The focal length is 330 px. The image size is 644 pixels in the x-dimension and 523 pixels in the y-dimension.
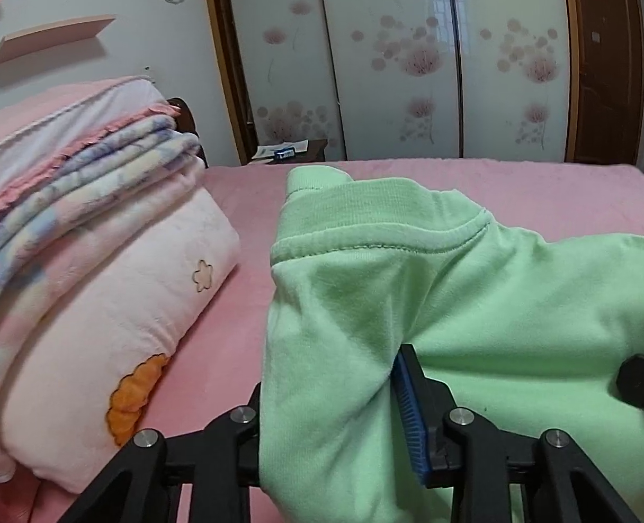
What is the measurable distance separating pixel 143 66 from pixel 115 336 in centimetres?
129.5

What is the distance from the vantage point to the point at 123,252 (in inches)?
17.48

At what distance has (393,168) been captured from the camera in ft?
3.678

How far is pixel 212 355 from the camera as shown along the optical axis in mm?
546

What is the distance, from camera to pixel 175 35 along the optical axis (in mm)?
1218

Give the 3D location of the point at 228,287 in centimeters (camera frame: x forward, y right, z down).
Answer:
(70.7, -20.9, 5.6)

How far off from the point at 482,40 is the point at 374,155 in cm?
96.0

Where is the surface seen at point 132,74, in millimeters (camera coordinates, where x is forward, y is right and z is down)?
(1053, -828, -798)

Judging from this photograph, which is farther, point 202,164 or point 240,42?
point 240,42

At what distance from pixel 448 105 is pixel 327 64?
724mm

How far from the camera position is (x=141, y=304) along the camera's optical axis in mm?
452

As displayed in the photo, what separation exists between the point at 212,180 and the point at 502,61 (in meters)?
1.571

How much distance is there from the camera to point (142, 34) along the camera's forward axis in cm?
103.4

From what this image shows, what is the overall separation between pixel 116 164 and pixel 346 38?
159.4 cm

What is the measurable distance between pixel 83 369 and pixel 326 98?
1.836 m

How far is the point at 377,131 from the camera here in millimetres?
1789

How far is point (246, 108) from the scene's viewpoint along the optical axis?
1.904 meters

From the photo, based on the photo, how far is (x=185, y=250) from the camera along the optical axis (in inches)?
21.97

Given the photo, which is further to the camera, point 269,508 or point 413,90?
point 413,90

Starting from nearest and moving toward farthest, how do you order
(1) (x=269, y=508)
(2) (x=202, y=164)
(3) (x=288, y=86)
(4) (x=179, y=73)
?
1. (1) (x=269, y=508)
2. (2) (x=202, y=164)
3. (4) (x=179, y=73)
4. (3) (x=288, y=86)

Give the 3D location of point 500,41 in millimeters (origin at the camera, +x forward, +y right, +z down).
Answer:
(1224, 899, -1172)

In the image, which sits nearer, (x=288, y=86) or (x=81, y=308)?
(x=81, y=308)

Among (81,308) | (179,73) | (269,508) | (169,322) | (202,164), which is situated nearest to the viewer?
(269,508)
